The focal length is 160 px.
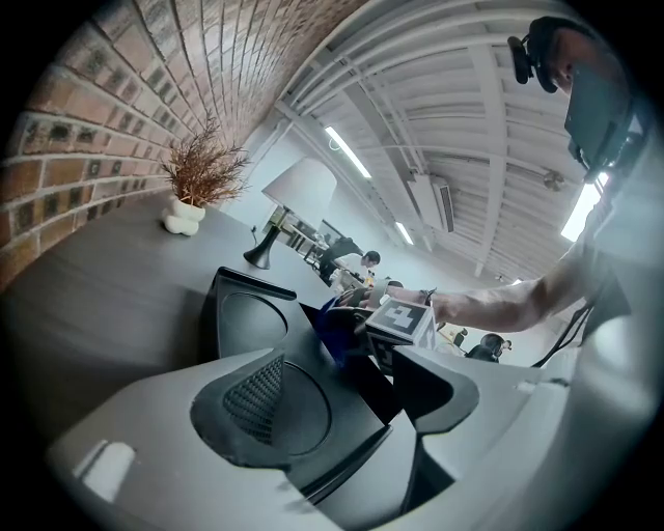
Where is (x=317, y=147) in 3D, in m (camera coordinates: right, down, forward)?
(-0.354, -2.397, 2.687)

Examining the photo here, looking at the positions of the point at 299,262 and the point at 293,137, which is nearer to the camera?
the point at 299,262

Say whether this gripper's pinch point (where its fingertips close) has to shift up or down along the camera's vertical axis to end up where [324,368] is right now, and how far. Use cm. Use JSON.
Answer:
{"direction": "down", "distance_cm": 6.3}

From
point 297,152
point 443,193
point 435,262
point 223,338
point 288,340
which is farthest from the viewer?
point 435,262

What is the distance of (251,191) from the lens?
112.06 inches

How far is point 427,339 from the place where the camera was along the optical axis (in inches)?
6.06

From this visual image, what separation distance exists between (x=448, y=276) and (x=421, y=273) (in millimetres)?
768

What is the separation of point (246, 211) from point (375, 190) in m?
3.083

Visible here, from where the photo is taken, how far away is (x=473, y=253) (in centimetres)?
320.4

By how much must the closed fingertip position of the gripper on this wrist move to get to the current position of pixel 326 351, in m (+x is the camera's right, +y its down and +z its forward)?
(-0.020, 0.059, 0.085)

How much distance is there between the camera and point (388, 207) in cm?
401.8

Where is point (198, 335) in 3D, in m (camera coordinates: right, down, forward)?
(-0.182, 0.091, 0.159)

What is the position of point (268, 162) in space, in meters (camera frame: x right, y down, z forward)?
(-1.381, -2.154, 2.719)

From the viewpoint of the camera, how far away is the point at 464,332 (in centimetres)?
292.8

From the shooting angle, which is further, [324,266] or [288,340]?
[324,266]

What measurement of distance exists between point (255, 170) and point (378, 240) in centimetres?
375.4

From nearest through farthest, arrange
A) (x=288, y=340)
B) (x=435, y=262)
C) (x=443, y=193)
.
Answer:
(x=288, y=340) < (x=443, y=193) < (x=435, y=262)

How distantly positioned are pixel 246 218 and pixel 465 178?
4.066 m

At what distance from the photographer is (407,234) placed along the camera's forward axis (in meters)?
4.136

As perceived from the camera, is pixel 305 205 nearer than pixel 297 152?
Yes

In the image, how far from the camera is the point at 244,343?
133 millimetres

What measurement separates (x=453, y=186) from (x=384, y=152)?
1276 mm

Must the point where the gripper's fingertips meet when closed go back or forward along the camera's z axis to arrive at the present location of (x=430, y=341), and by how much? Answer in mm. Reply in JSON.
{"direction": "forward", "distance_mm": 48}

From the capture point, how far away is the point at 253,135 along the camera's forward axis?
229.9cm

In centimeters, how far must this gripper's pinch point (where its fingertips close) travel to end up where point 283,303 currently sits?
15.3

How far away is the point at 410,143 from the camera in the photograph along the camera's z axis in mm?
1683

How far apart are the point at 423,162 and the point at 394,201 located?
159.5cm
